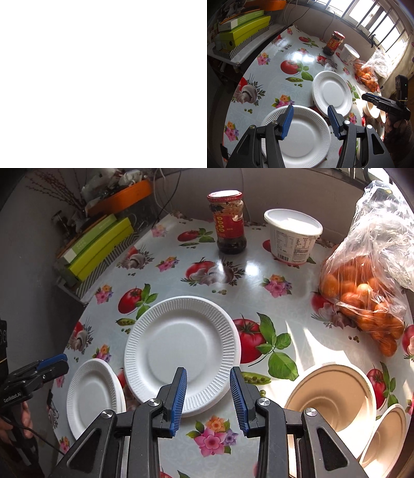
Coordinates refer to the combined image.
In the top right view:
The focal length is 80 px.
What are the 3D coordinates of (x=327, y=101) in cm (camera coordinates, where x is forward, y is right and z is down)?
(24.7, 5.4, 4.7)

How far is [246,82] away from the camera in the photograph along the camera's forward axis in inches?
6.94

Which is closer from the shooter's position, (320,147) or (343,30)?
(320,147)

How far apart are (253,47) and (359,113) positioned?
1.808ft

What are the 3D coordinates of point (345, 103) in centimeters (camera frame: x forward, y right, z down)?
(26.9, 13.3, 6.4)

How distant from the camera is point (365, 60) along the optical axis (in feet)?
1.97

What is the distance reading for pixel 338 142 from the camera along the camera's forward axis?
0.634 feet

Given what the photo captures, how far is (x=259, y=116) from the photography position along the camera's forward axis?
0.520 ft

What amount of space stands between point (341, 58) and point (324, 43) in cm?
16.0

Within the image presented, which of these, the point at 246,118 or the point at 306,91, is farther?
the point at 306,91

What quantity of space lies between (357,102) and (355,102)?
0.02 m

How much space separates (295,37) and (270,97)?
1.171 ft

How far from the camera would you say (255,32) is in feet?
0.86

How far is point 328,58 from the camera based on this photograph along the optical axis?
38.5cm

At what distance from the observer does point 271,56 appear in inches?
10.08

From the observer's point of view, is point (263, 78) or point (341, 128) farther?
point (263, 78)

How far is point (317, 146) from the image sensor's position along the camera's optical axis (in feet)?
0.55
